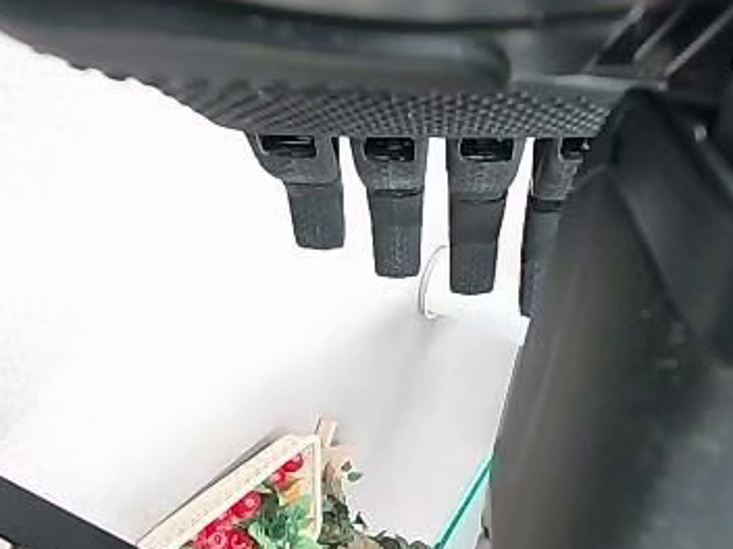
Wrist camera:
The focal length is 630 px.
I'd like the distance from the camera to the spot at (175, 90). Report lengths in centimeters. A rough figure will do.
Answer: 8
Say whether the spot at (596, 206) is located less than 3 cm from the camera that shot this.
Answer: no
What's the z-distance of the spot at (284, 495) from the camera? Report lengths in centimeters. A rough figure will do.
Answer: 136
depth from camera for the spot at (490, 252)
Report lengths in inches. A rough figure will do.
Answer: 7
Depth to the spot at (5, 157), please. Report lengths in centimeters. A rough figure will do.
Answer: 75
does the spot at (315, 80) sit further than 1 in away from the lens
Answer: yes
